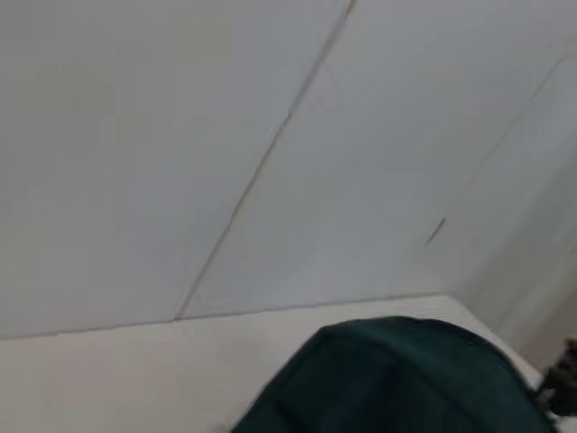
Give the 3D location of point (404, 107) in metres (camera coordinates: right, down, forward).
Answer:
(0.116, -0.106, 0.526)

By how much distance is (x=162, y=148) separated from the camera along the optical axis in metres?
0.40

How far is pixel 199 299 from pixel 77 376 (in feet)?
0.48

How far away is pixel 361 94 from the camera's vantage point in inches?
18.87

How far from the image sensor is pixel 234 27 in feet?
1.20

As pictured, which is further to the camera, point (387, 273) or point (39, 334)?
point (387, 273)

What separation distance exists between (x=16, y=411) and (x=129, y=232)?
0.14 m

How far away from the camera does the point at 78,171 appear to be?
0.37 metres

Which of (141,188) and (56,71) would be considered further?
(141,188)

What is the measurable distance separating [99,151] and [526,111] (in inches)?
20.70

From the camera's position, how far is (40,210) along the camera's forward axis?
36.8 centimetres

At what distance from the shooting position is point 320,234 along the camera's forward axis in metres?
0.59

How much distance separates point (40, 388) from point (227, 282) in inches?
7.88

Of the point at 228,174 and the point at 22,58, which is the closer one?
the point at 22,58

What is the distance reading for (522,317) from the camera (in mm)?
1371

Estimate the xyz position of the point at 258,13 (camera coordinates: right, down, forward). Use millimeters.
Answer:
(-16, -137, 370)

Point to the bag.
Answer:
(397, 378)

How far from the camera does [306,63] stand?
42.2 centimetres
